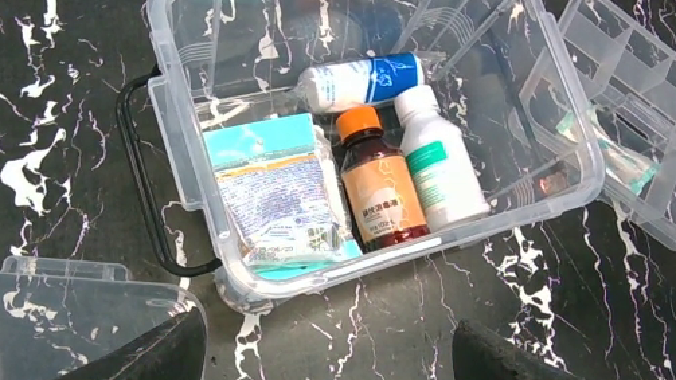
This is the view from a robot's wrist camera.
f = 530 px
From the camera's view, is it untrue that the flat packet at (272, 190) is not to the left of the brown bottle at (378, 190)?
Yes
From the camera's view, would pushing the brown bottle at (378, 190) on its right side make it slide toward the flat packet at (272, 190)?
Yes
